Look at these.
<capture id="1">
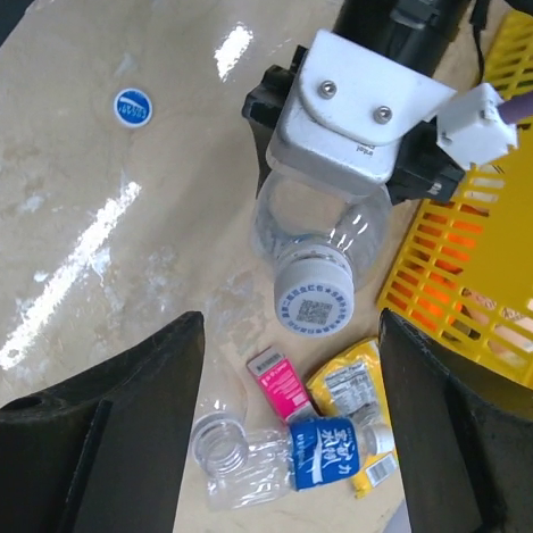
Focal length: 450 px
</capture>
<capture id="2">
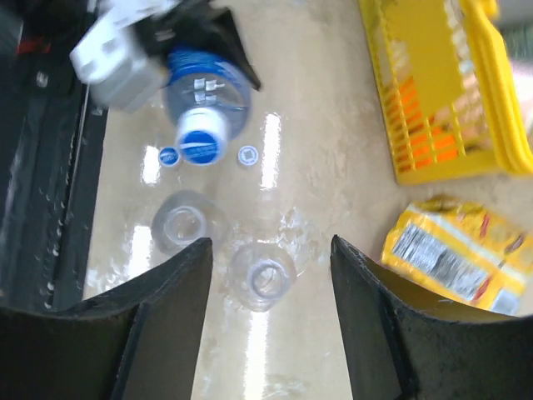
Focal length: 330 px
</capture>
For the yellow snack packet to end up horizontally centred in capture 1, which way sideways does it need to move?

Left

